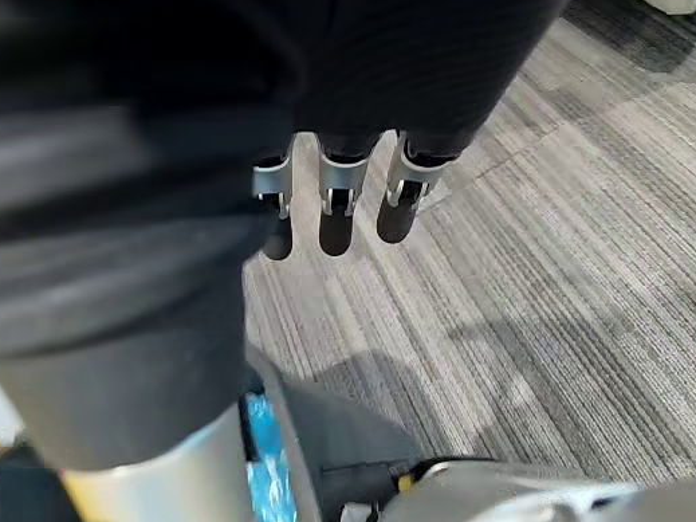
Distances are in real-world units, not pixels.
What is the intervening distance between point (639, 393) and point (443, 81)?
521mm

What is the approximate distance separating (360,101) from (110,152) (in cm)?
4.2

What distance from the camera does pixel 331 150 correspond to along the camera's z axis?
12.7 centimetres

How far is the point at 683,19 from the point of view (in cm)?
57.4

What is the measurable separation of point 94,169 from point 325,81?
37 mm

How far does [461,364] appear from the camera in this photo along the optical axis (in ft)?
1.786

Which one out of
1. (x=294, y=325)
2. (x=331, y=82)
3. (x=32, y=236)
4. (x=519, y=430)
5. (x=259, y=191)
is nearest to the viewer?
(x=32, y=236)

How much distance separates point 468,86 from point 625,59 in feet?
2.221

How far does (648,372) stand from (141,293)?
55.5 centimetres

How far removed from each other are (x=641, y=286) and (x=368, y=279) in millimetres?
340

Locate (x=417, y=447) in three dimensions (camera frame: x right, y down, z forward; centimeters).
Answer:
(8.7, 23.5, 51.4)

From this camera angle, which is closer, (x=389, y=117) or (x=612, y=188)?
(x=389, y=117)

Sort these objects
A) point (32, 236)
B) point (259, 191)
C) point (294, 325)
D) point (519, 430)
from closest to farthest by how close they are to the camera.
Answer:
point (32, 236) → point (259, 191) → point (519, 430) → point (294, 325)

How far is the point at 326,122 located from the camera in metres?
0.074

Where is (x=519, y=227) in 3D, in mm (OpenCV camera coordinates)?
(231, -45, 574)

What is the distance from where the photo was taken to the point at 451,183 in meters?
0.641

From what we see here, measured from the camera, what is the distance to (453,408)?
0.530m

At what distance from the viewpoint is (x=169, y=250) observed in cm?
5.0

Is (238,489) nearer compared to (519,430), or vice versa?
(238,489)

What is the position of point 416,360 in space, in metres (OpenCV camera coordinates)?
(0.094, 0.139, 0.572)

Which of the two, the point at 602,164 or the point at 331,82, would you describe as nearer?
the point at 331,82

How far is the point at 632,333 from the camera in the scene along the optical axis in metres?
0.482

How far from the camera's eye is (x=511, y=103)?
64.2 cm
